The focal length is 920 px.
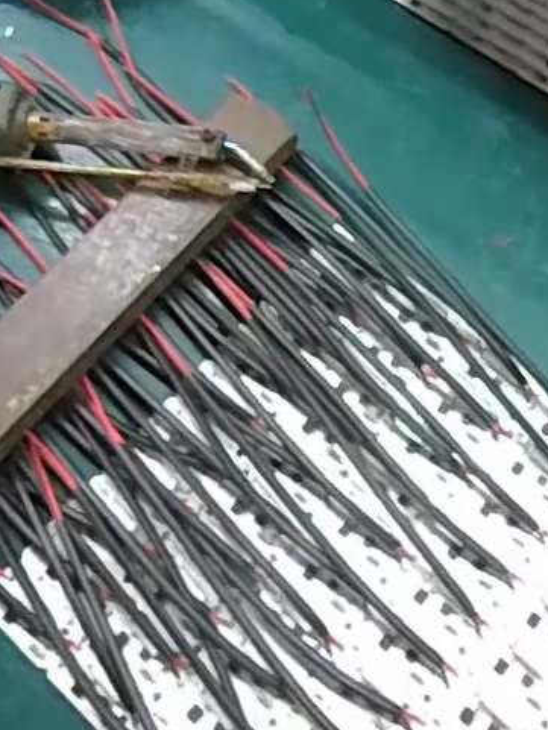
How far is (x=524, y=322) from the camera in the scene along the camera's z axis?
36.7cm

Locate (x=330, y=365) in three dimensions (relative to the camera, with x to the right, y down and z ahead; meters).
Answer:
(0.022, 0.000, 0.365)

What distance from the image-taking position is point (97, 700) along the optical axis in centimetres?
32.9

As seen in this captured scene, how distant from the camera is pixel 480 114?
40.1cm

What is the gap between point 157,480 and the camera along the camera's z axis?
34.8cm

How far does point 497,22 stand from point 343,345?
0.162 metres

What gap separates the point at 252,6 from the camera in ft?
1.372

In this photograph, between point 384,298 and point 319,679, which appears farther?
point 384,298

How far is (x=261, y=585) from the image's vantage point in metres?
0.340

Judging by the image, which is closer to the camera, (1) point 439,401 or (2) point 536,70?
(1) point 439,401

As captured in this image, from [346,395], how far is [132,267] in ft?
0.316

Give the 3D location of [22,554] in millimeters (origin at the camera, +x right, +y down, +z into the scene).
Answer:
(-90, 67, 346)

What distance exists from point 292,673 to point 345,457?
7.6cm

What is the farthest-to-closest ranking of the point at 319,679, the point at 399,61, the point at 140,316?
1. the point at 399,61
2. the point at 140,316
3. the point at 319,679

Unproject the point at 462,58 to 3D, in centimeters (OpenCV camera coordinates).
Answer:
(8.7, -14.1, 40.9)

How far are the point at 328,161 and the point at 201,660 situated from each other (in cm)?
20.0

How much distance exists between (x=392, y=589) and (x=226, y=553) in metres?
0.061

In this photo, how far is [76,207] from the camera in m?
0.392

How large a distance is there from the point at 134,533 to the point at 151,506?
11mm

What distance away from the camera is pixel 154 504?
34.6 centimetres

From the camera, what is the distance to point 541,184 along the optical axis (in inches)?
15.27

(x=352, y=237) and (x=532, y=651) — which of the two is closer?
(x=532, y=651)

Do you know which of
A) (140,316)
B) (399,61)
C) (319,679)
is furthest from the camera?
(399,61)
